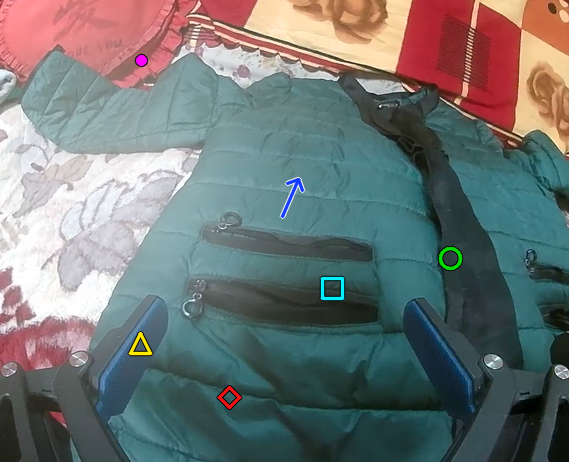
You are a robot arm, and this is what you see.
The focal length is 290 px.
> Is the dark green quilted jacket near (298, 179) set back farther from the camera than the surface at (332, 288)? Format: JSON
{"result": true}
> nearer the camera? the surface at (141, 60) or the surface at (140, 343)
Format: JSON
{"result": "surface at (140, 343)"}
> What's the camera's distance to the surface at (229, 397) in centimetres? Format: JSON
{"result_cm": 12.4}
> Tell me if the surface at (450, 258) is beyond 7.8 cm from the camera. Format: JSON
{"result": true}
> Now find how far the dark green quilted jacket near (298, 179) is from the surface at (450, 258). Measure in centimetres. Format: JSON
{"result_cm": 13.0}
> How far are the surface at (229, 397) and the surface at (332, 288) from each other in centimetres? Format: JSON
{"result_cm": 8.5}
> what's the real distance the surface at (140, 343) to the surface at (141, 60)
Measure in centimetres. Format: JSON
{"result_cm": 51.5}
